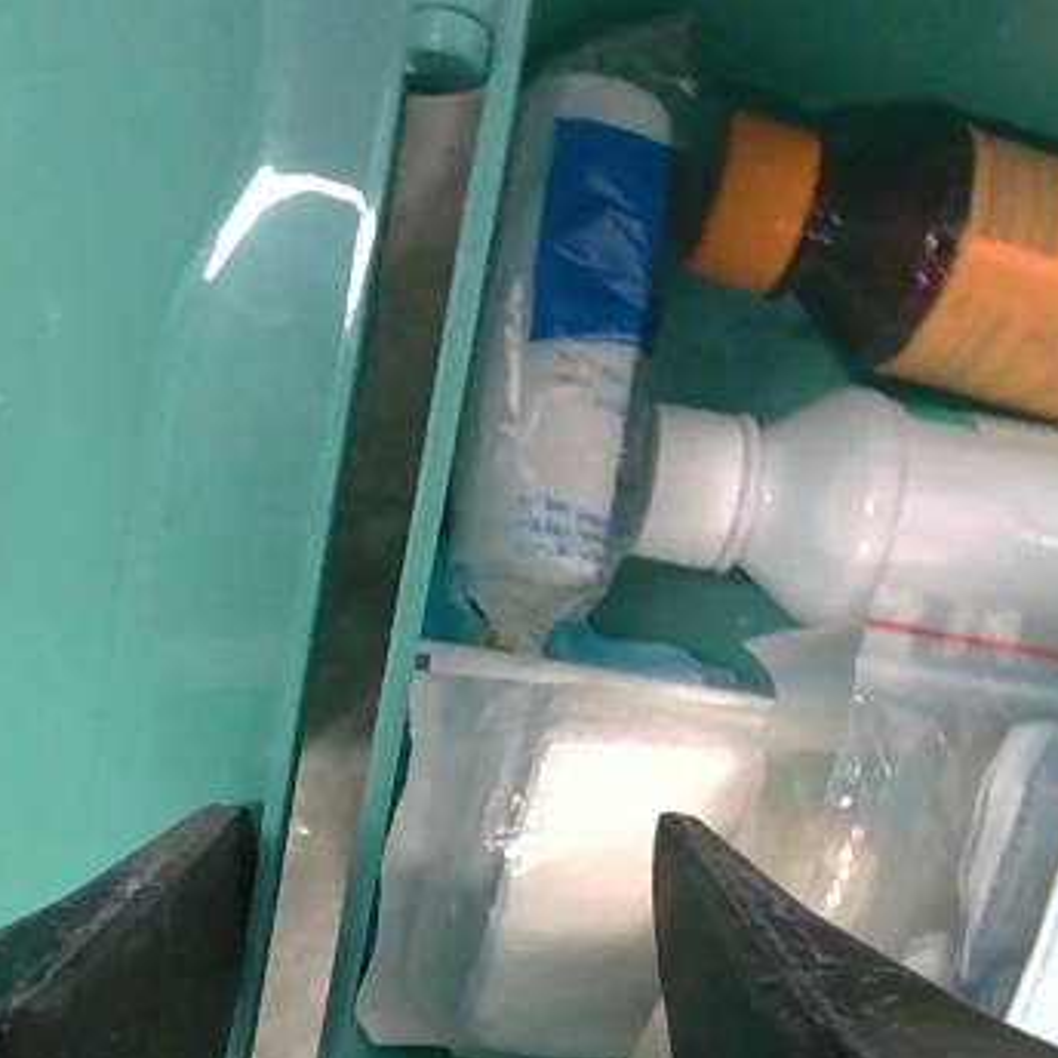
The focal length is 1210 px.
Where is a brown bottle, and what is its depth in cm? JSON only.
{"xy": [1001, 269], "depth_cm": 20.3}
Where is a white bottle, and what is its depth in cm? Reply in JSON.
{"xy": [856, 499], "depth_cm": 21.2}
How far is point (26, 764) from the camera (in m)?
0.190
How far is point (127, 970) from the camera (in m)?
0.099
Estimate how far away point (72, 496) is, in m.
0.185
